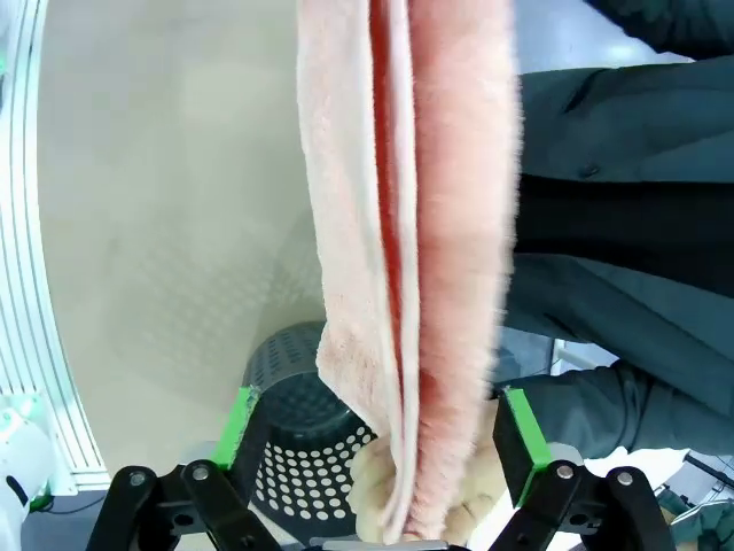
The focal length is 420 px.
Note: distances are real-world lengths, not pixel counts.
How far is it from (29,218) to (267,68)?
1.595 ft

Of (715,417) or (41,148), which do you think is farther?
(41,148)

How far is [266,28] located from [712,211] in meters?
0.571

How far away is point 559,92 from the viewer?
0.448 metres

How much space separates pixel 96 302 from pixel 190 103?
297 mm

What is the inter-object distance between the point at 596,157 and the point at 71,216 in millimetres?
645

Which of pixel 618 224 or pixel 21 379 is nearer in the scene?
pixel 618 224

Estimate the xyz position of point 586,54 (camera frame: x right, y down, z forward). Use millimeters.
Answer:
(1134, -1188, 1721)

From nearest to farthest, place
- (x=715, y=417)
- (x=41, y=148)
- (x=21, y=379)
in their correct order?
(x=715, y=417) → (x=41, y=148) → (x=21, y=379)

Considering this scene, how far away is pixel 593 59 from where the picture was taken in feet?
5.724

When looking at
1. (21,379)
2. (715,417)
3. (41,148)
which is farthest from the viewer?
(21,379)

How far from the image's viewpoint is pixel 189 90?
472 millimetres

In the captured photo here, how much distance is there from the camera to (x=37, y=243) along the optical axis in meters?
0.553

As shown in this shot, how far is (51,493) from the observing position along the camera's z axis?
1.958ft

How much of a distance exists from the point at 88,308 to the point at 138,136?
0.797ft

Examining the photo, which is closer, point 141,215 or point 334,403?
point 141,215

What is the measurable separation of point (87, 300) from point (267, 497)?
35.5cm

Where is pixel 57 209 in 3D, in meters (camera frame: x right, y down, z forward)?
(-0.418, -0.099, 0.441)

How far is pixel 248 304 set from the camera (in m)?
0.559

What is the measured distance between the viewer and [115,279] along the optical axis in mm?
489

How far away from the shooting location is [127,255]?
19.27 inches

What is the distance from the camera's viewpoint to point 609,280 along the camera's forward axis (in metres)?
0.381

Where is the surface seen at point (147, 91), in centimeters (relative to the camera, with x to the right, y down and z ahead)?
(-29.2, -25.3, 45.3)
